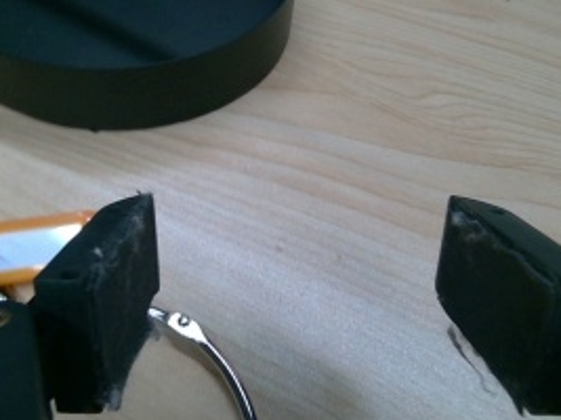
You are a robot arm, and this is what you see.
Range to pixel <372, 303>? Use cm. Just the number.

14.7

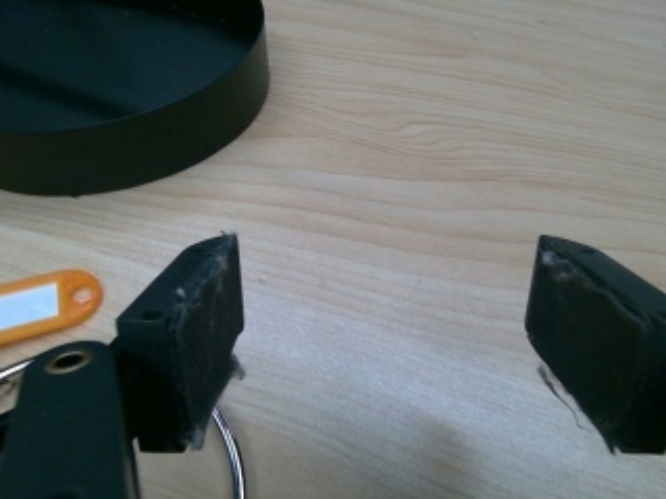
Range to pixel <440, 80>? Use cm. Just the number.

23.3

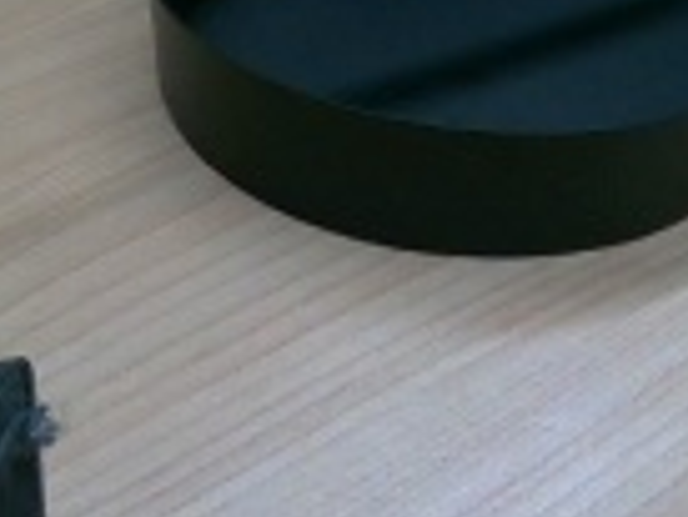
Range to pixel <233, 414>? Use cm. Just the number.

19.4

